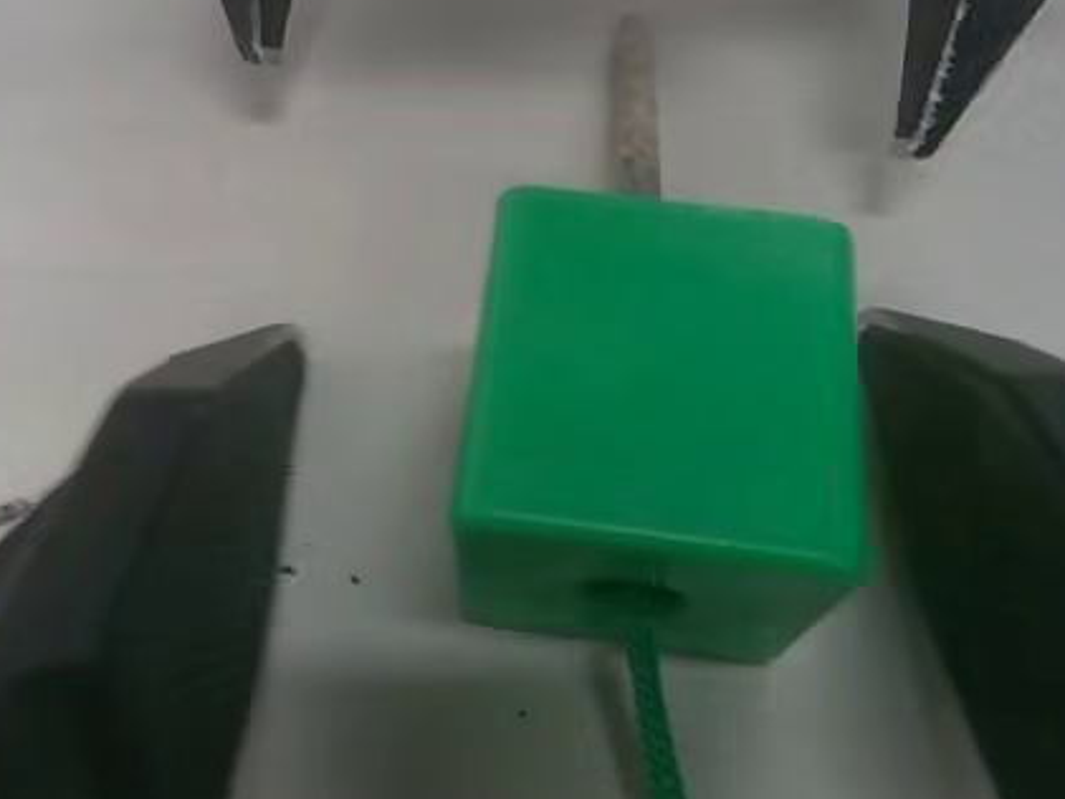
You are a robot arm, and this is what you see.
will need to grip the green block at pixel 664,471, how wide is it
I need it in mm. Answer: 28 mm
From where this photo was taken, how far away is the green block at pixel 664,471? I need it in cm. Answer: 7.0 cm
